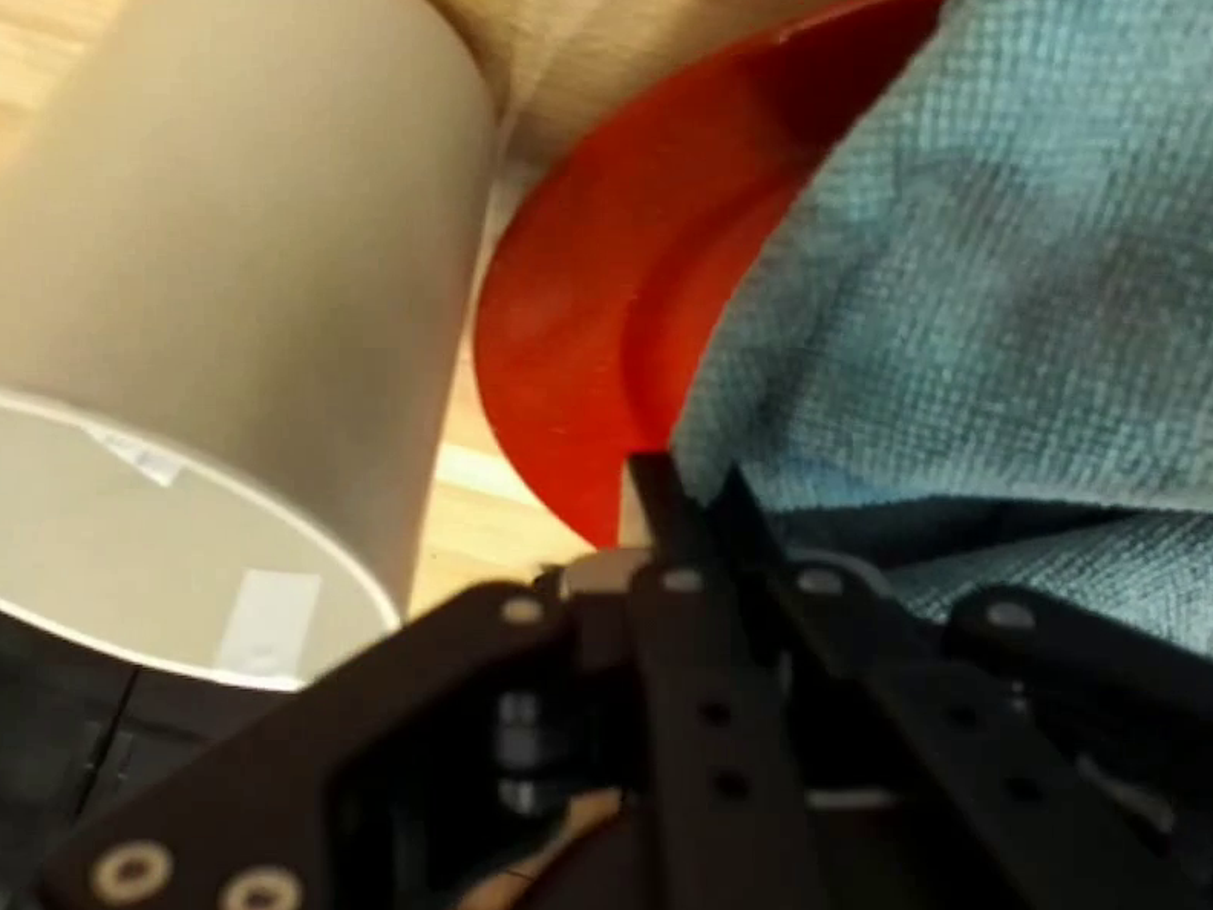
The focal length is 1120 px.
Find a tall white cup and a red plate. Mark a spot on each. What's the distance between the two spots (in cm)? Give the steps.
Tall white cup: at (121, 418), depth ≈ 14.7 cm
Red plate: at (639, 230), depth ≈ 23.5 cm
Difference across the image ≈ 8.9 cm
Depth difference = 23.5 − 14.7 = 8.8 cm
Straight-line distance = √(difference across the image² + depth difference²) = √(8.9² + 8.8²) = 12.5 cm
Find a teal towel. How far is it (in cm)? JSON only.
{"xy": [1094, 327], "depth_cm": 15.4}
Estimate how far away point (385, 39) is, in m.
0.21
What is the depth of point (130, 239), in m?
0.16
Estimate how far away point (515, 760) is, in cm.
12.1
